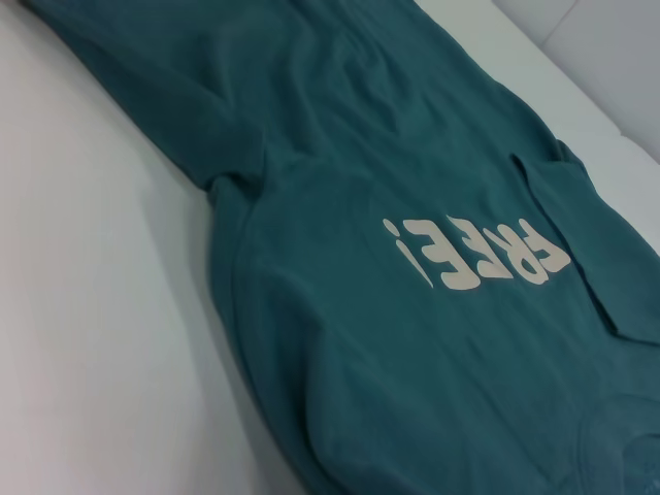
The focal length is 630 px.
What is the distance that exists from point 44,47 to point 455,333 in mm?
246

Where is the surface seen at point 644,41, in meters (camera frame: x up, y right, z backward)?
(0.278, 0.424, -0.838)

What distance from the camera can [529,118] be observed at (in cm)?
59.9

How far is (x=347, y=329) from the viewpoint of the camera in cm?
26.2

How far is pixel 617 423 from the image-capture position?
0.334 metres

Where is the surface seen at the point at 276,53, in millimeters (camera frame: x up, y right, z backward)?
(138, -32, -438)

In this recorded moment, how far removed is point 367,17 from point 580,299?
1.104 ft

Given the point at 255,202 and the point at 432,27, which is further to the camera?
the point at 432,27

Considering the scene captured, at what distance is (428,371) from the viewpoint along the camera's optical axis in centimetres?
27.9

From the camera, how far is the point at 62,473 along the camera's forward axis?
0.585 ft

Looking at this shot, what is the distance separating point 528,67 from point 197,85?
63.5cm

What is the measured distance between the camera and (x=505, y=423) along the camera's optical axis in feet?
0.931

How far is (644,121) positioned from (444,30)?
0.349m

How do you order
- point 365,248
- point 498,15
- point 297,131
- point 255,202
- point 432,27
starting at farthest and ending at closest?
1. point 498,15
2. point 432,27
3. point 297,131
4. point 365,248
5. point 255,202

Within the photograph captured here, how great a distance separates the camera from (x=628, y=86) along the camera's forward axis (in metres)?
0.855

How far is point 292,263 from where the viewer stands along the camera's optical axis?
0.267 meters

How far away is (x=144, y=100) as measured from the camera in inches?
11.99

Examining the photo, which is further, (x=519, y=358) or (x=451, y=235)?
(x=451, y=235)

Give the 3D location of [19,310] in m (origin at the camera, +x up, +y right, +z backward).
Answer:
(-0.019, -0.099, -0.206)

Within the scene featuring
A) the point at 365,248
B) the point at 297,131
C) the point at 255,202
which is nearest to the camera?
the point at 255,202

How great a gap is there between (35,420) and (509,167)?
16.50 inches

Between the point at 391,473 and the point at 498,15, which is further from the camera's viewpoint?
the point at 498,15

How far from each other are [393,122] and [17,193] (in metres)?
0.283
